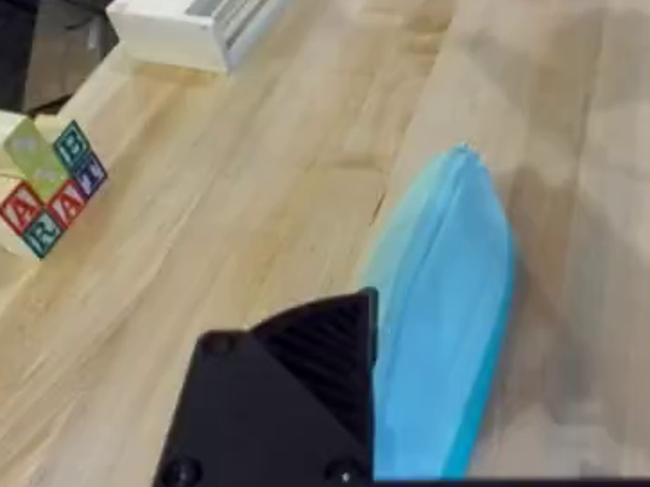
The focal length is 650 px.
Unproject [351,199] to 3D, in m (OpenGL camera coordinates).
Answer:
(0.021, 0.033, -0.484)

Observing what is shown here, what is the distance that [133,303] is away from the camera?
45.8 cm

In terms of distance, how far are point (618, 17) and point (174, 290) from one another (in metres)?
0.448

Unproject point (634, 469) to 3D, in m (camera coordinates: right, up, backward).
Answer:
(0.165, -0.121, -0.333)

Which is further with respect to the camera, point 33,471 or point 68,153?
point 68,153

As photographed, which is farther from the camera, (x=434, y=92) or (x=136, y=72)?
(x=136, y=72)

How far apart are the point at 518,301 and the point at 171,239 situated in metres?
0.253

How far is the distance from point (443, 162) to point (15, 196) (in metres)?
0.292

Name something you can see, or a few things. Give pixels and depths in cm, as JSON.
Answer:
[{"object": "bag", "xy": [441, 310], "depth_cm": 32.7}]

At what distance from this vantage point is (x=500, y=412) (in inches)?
14.34

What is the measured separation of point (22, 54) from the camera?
89.51 inches

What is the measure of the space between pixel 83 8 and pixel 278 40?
1.915m

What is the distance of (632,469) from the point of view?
0.333 m

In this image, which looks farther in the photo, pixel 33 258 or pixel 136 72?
pixel 136 72

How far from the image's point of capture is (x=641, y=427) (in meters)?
0.344

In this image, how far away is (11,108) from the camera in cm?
209.6

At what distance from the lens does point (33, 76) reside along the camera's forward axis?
2066mm

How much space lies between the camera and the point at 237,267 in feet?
1.517
